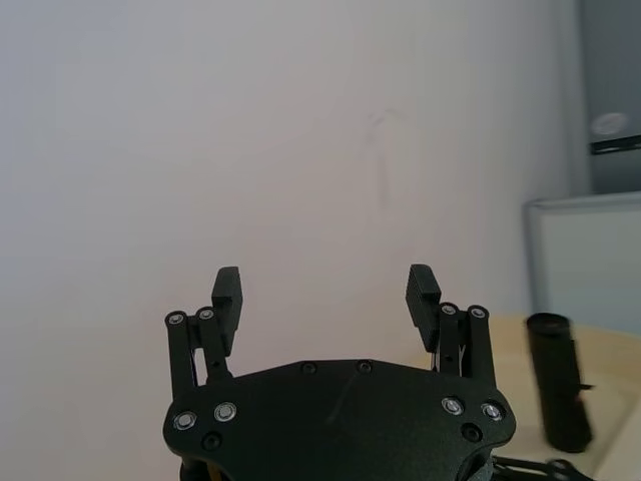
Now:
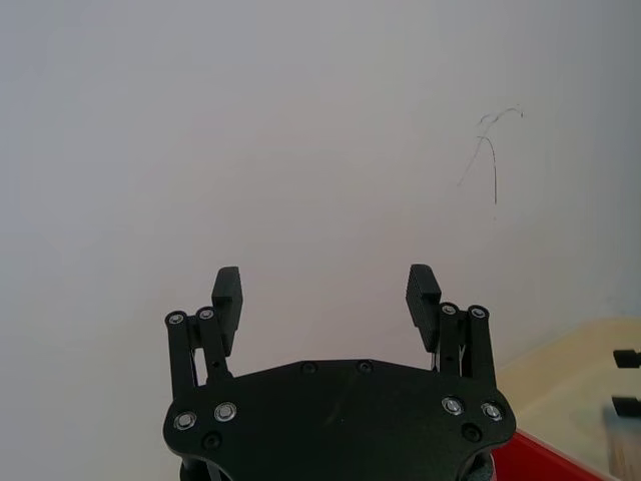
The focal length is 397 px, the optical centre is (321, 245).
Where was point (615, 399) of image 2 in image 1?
hidden
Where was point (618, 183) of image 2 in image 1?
[497, 186]
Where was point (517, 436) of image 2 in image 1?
hidden
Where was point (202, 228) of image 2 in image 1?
[13, 248]
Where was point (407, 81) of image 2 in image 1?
[282, 74]
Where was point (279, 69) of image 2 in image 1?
[119, 49]
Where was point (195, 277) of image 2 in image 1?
[5, 311]
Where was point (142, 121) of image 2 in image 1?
out of view
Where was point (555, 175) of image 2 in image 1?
[440, 178]
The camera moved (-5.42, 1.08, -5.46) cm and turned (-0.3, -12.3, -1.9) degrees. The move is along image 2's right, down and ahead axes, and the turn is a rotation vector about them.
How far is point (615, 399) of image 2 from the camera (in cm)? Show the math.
Same point in image 1: hidden, so can't triangulate
Depth ≈ 53.5 cm
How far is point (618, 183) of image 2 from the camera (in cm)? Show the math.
Same point in image 1: (497, 186)
Lens distortion: small
Without the rotation = (497, 186) rotated by (0.3, 12.3, 1.9) degrees = (614, 184)
Shift in x = 614 − 618 = -4 px, too small to triangulate
Depth ≈ 76.0 cm
